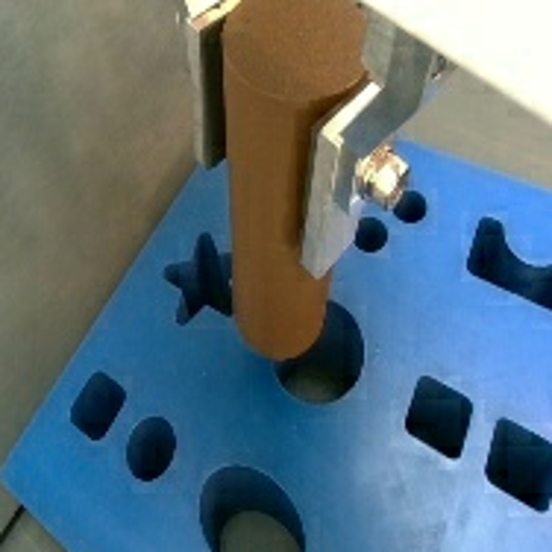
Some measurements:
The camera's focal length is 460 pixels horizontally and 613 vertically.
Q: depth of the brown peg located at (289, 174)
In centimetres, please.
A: Roughly 13.3 centimetres.
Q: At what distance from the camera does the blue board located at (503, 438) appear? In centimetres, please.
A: Roughly 20.4 centimetres.
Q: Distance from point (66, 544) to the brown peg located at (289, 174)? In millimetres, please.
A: Roughly 148 millimetres.
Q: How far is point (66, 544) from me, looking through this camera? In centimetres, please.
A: Roughly 18.2 centimetres.
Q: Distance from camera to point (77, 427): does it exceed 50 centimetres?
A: No.
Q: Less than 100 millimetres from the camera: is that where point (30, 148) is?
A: No.
